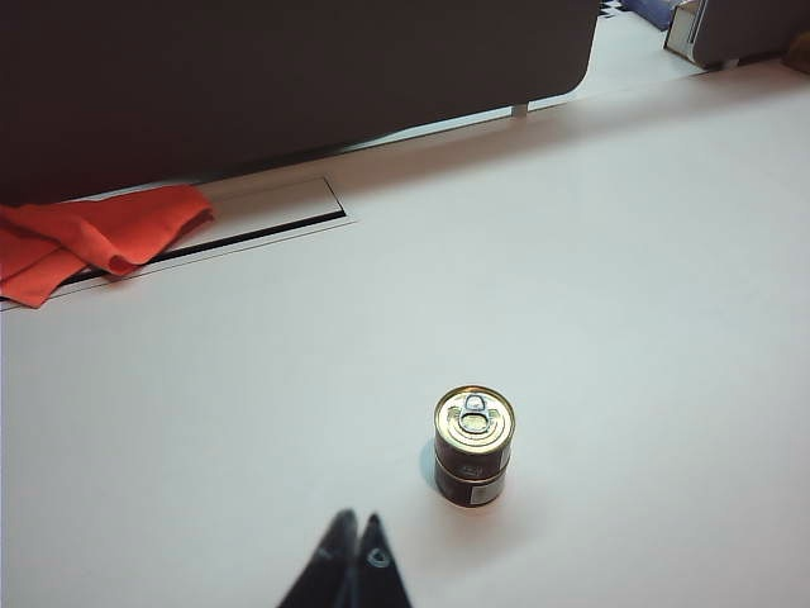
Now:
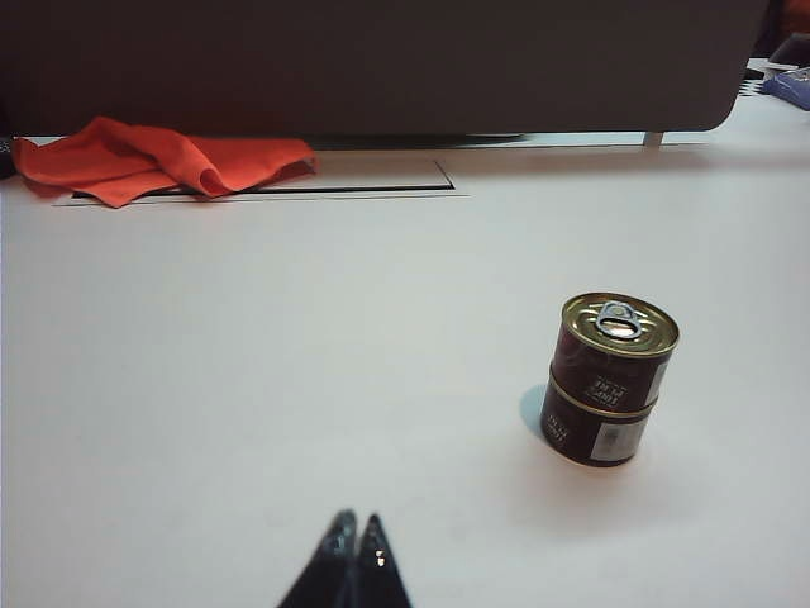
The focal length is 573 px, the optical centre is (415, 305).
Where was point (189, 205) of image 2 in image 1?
[103, 289]
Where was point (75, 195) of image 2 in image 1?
out of view
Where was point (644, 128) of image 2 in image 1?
[512, 103]
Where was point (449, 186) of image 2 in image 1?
[340, 212]
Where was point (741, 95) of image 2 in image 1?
[602, 18]
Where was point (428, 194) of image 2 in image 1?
[322, 227]
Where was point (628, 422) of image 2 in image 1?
[490, 482]
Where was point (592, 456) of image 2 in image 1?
[471, 502]
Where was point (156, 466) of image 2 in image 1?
[155, 586]
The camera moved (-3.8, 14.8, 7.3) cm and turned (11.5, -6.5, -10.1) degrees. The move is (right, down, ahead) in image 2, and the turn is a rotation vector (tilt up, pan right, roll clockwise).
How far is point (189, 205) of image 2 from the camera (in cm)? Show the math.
Match in image 1: (103, 289)
Lens distortion: small
Corrected for the turn = (103, 289) rotated by (-11.5, 6.5, 10.1) degrees = (178, 355)
Parallax in y = 355 - 205 = 150 px
Pixels from centre = 355 - 305 = 50 px
Depth = (focal length * move down - pixels from centre * move ahead) / parallax = (573 * 14.8 - 50 * 7.3) / 150 = (8480.4 - 365) / 150 = 8115.4 / 150 = 54.1 cm
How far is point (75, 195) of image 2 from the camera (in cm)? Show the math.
Match in image 1: out of view, so can't triangulate
Depth ≈ 54.3 cm
